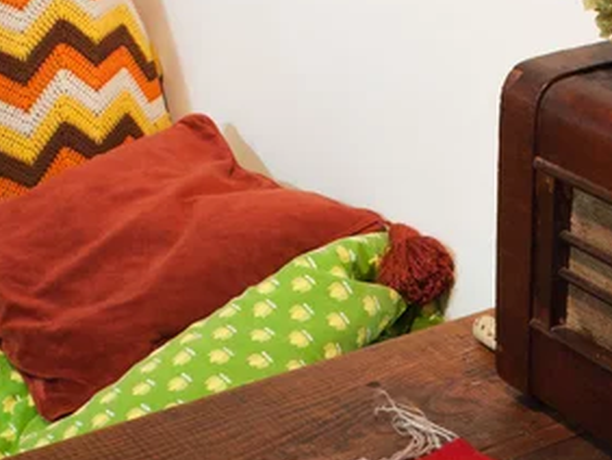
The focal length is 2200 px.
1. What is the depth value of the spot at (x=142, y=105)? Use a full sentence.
The spot at (x=142, y=105) appears at a camera distance of 2.60 metres.
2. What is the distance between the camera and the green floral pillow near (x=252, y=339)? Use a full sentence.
The depth of the green floral pillow near (x=252, y=339) is 2.02 metres.
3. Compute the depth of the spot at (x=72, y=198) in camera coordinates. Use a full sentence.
The distance between the camera and the spot at (x=72, y=198) comes out to 2.31 metres.
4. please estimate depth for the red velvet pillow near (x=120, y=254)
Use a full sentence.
The camera sees the red velvet pillow near (x=120, y=254) at a depth of 2.23 metres.
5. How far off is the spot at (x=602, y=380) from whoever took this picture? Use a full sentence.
The range from the camera to the spot at (x=602, y=380) is 1.67 metres.
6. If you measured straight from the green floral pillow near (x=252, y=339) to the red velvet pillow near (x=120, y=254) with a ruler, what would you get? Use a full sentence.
The vector from the green floral pillow near (x=252, y=339) to the red velvet pillow near (x=120, y=254) has a length of 0.28 metres.
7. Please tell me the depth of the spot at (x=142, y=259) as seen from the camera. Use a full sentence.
The distance between the lens and the spot at (x=142, y=259) is 2.21 metres.
